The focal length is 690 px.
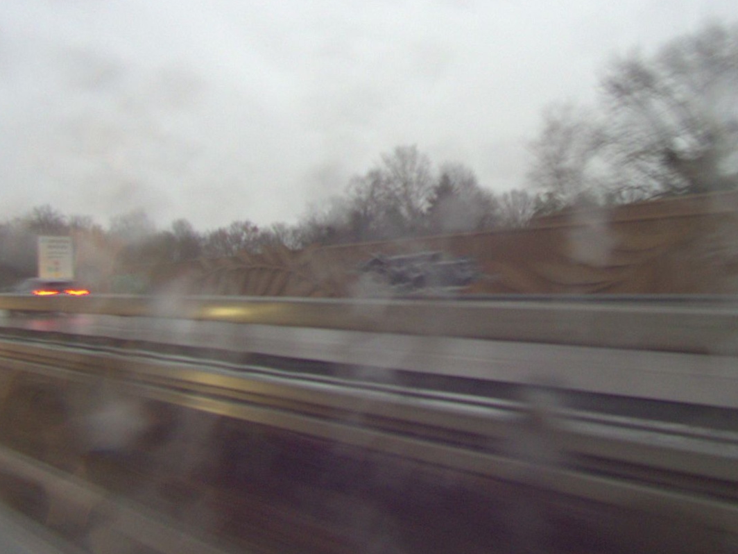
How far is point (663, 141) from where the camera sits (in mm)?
37890

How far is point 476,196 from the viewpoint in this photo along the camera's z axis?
7493cm

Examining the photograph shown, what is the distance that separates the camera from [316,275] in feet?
120

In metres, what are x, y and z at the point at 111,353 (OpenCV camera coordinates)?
(-2.61, 0.76, 7.27)

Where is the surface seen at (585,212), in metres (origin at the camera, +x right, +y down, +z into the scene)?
(12.52, -3.64, 39.13)

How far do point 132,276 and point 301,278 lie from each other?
32661 millimetres

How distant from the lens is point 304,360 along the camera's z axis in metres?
12.0

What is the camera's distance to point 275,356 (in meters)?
12.7

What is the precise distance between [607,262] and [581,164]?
86.0 feet

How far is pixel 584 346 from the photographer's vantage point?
316 centimetres

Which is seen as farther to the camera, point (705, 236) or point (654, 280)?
point (654, 280)

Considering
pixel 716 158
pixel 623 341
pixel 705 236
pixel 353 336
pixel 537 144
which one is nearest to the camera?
pixel 623 341

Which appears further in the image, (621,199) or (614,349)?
(621,199)

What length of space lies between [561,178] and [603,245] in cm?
2306

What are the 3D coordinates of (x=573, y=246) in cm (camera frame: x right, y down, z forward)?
(675, -98, 2229)

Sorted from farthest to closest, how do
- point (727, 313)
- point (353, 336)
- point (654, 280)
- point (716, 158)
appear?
point (716, 158)
point (654, 280)
point (727, 313)
point (353, 336)

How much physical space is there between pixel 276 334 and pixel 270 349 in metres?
9.40

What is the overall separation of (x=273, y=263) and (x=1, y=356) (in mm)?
32451

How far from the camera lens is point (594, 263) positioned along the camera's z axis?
21.6 metres

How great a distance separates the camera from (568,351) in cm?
322

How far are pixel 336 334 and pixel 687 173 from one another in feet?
123

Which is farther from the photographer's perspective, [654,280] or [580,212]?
[580,212]

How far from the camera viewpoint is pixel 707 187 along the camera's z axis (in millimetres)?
37224
